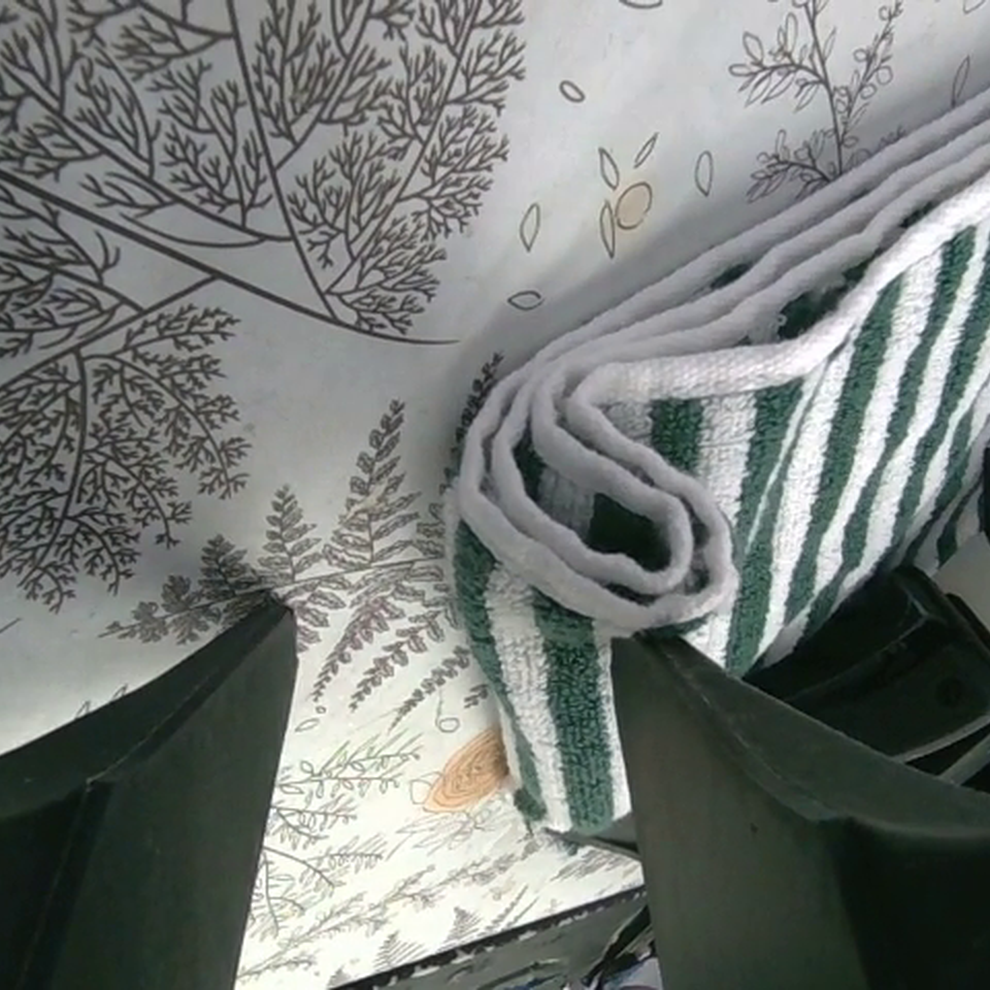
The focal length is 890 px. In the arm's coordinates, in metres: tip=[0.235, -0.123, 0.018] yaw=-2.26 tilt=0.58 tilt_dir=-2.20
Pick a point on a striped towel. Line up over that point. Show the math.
Striped towel: pixel (720, 454)
Spot straight below the gripper: (402, 557)
Offset right in the image: about 0.046 m
Offset up in the image: about 0.023 m
Image right, in the arm's axes = (cos(yaw), sin(yaw)) = (cos(-2.26), sin(-2.26)) = (-0.636, -0.772)
Image up, in the arm's axes = (-sin(yaw), cos(yaw)) = (0.772, -0.636)
Move = offset right * image right + offset up * image up = 0.046 * (-0.636, -0.772) + 0.023 * (0.772, -0.636) = (-0.011, -0.050) m
Target = tip + move = (0.235, -0.123) + (-0.011, -0.050) = (0.224, -0.173) m
Distance to move = sqrt((-0.011)^2 + (-0.050)^2) = 0.051 m
Lined up to begin with (within 0.02 m)? 0.051 >= 0.02, so no
